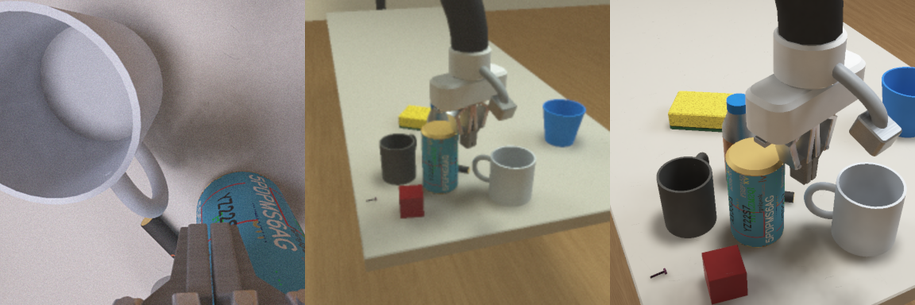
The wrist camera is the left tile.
**Question:** Seen from the camera, which is farther off, the spot at pixel (267,71) or the battery at (161,234)?
**Answer:** the battery at (161,234)

**Question:** distance the battery at (161,234) and the mug at (50,103)
**Answer:** 0.117 m

**Question:** depth of the mug at (50,103)
**Answer:** 0.198 m

